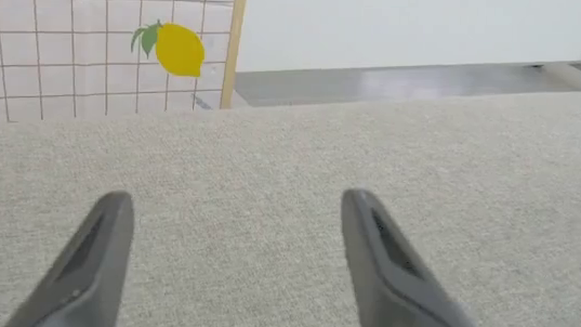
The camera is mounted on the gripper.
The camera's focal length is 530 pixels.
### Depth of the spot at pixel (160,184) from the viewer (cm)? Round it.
25 centimeters

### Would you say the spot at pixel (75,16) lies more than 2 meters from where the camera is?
No

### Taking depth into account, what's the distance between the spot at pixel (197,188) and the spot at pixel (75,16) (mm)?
564 millimeters

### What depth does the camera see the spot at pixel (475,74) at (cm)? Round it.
140 centimeters

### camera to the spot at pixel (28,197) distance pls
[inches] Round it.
9 inches

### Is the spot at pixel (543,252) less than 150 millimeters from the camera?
No

